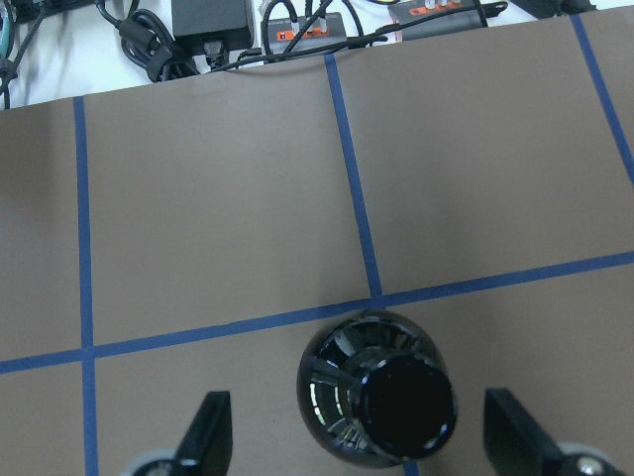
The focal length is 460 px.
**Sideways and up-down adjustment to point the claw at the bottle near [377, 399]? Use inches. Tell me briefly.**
Jog 0.1 inches right and 0.8 inches up.

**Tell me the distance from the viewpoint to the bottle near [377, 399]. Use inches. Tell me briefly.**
4.7 inches.

